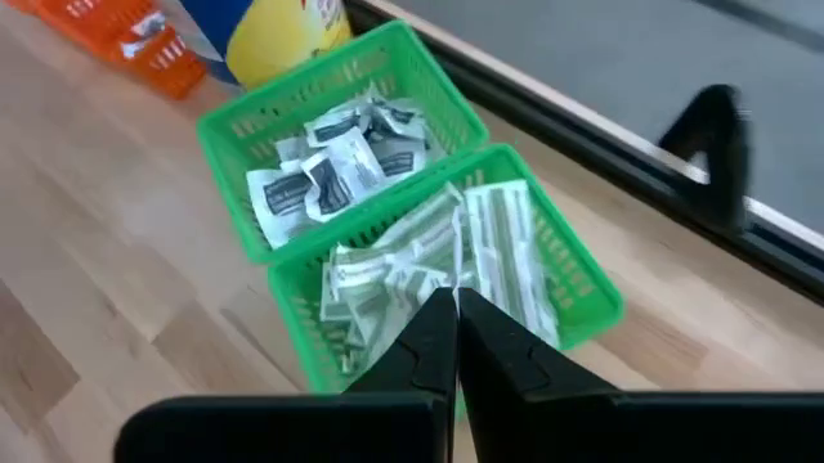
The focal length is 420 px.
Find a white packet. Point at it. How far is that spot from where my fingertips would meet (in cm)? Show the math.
Where the fingertips would meet: pixel (459, 301), depth ≈ 10.9 cm
White packet: pixel (278, 187), depth ≈ 25.2 cm
Forward = object depth − fingertip depth = 25.2 − 10.9 = 14.3 cm
Right of the fingertips ≈ -9.5 cm
Down from the fingertips ≈ -4.5 cm
Distance = √(forward² + right² + down²) = √(14.3² + (-9.5)² + (-4.5)²) = 17.7 cm
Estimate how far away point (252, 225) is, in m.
0.242
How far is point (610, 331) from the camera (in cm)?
24.8
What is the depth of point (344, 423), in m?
0.035
